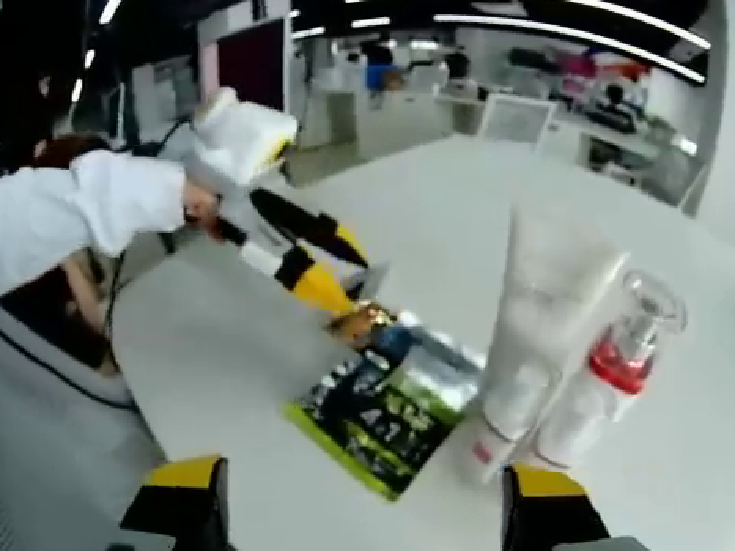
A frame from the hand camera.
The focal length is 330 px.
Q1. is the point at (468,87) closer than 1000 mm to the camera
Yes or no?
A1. no

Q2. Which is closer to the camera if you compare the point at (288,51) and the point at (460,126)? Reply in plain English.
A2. The point at (288,51) is nearer the lens.

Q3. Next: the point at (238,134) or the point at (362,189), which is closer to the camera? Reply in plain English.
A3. Pretty sure it's the point at (238,134).

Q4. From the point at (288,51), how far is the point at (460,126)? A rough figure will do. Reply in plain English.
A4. ~2342 mm

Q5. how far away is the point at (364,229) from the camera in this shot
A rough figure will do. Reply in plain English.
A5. 514 mm.

